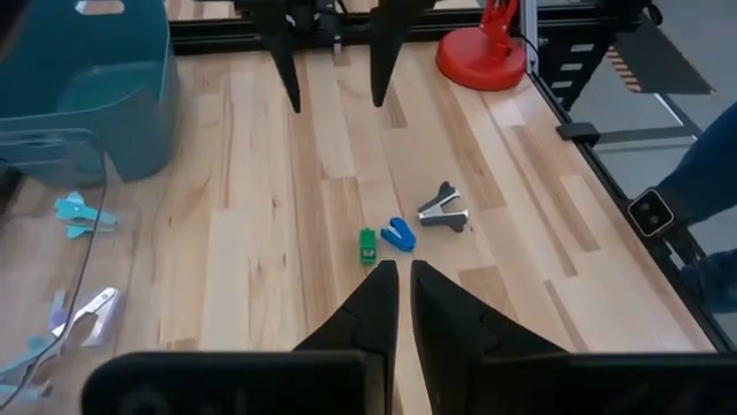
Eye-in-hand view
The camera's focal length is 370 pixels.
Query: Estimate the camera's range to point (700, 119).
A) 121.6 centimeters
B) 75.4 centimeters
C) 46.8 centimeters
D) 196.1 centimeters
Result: D) 196.1 centimeters
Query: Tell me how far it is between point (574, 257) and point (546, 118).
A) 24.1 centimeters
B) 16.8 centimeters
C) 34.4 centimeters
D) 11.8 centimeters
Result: A) 24.1 centimeters
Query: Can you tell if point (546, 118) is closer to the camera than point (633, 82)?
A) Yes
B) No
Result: A) Yes
